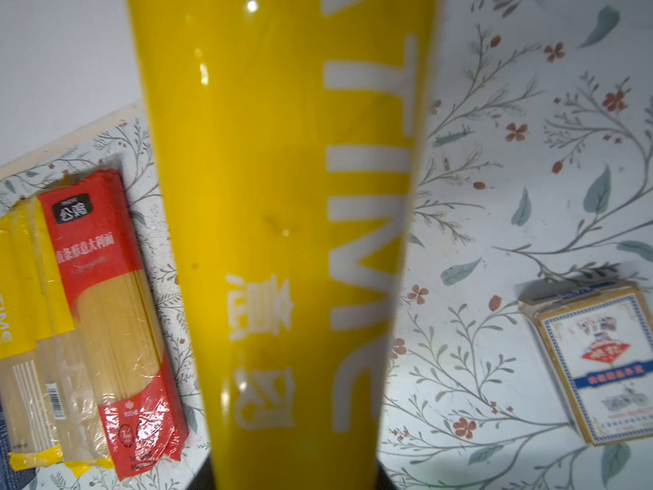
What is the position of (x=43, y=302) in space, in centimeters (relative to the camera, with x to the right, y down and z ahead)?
(-30.6, 5.8, 26.3)

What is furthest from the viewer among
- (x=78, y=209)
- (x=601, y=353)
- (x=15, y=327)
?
(x=15, y=327)

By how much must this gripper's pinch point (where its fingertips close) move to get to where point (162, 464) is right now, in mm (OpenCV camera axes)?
(-170, 175, 189)

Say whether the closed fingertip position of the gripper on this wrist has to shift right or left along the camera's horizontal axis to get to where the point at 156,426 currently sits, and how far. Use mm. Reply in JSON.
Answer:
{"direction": "left", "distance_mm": 157}

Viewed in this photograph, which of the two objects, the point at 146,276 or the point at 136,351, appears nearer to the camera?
the point at 136,351

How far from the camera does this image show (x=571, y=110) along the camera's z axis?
0.699 feet

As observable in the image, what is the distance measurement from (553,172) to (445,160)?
0.234 ft

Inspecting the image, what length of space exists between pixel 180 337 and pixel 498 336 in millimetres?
289

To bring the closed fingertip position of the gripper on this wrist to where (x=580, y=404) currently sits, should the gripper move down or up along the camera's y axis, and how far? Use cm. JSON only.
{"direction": "down", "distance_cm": 5.0}

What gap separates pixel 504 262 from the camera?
22.5 centimetres

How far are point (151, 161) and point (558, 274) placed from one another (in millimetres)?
366

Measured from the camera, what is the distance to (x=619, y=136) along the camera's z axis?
21.0 cm

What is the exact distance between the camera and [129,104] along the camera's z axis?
19.3 cm

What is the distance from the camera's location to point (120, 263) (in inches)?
9.92

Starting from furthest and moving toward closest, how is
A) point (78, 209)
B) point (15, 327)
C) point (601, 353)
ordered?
point (15, 327), point (78, 209), point (601, 353)

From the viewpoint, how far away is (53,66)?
19.9cm

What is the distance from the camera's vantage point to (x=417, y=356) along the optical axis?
0.239 meters

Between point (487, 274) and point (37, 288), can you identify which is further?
point (37, 288)

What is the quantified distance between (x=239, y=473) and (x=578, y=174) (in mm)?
267

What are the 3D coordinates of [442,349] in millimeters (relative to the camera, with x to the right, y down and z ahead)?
(92, 79, 236)

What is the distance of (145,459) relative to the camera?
0.252 m

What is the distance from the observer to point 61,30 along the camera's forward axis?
0.641 feet

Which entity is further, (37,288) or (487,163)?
(37,288)

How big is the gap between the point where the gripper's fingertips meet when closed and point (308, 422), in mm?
49

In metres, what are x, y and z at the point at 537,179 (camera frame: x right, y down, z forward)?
(0.152, -0.044, 0.218)

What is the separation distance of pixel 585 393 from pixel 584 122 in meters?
0.171

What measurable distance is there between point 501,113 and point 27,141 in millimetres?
390
